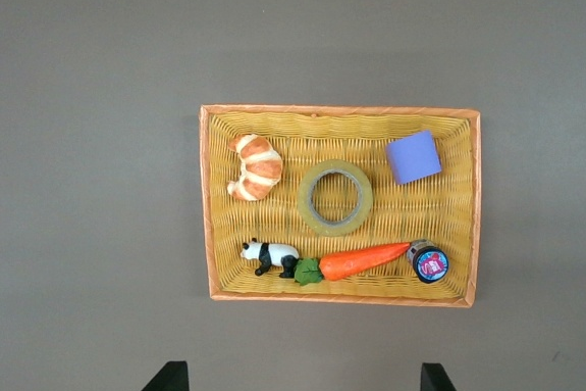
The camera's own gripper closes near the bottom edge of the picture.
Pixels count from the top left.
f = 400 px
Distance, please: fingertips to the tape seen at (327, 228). 43.3 centimeters
